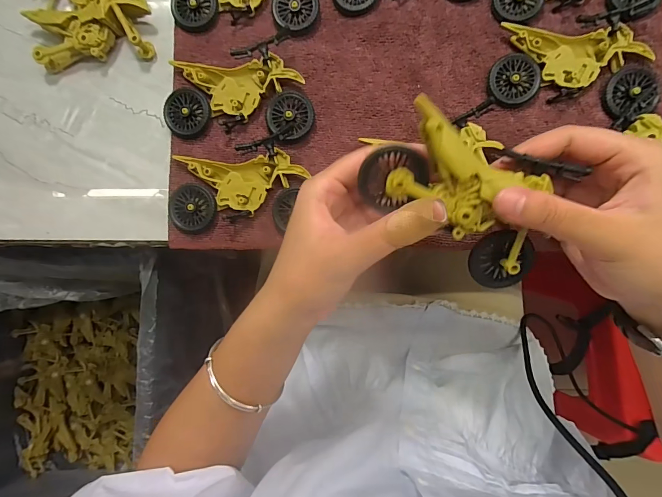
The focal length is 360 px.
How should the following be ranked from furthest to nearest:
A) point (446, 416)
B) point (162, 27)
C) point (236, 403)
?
1. point (446, 416)
2. point (162, 27)
3. point (236, 403)

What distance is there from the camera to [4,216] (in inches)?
11.86

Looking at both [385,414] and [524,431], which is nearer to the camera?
[385,414]

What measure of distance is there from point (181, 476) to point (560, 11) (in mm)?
428

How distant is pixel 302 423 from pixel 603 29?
41.8 cm

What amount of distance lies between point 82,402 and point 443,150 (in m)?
0.791

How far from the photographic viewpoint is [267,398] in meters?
0.245

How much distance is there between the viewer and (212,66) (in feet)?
0.940

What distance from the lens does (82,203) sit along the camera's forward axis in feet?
0.982

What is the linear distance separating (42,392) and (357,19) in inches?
31.84

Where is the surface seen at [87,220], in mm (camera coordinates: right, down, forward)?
(-203, -23, 299)

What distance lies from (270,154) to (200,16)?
0.130 m

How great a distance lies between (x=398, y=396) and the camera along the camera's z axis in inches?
13.52

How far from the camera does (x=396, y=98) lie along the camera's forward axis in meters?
0.283

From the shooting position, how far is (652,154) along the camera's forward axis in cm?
17.4

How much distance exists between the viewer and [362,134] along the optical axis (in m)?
0.284

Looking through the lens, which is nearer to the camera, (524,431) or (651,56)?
(651,56)

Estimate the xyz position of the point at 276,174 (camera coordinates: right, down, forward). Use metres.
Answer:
(-0.042, -0.057, 0.277)

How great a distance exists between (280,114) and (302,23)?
0.238 ft

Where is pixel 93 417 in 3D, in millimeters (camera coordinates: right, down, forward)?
(-441, 315, 667)

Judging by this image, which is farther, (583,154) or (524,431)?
(524,431)

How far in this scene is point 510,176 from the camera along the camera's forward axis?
7.58 inches

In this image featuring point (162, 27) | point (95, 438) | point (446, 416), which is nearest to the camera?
point (162, 27)
